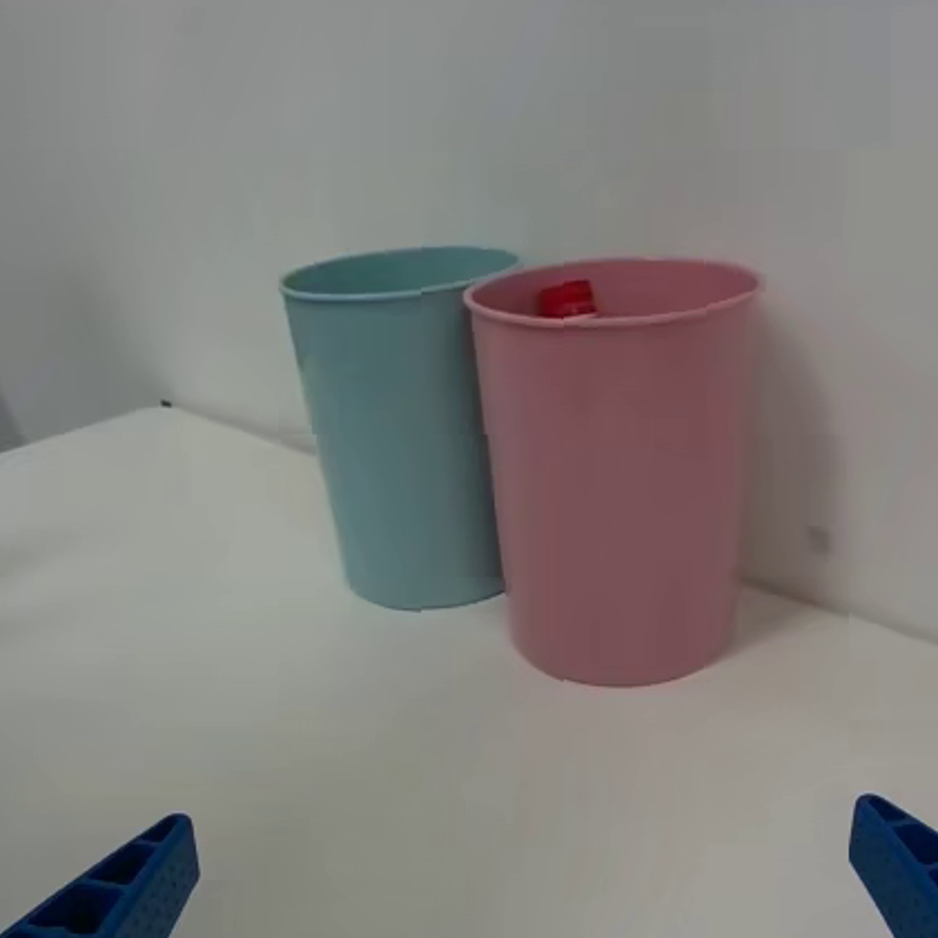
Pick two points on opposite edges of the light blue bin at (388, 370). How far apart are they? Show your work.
Real span ≈ 26.3 cm
Edges: (398, 250), (398, 607)
Apparent span = 607 − 250 = 357 px
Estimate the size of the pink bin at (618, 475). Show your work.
Real span ≈ 26.5 cm
Edges: (612, 259), (612, 685)
Apparent span = 685 − 259 = 426 px
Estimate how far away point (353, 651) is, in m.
0.592
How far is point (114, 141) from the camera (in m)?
0.931
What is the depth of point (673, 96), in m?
0.513
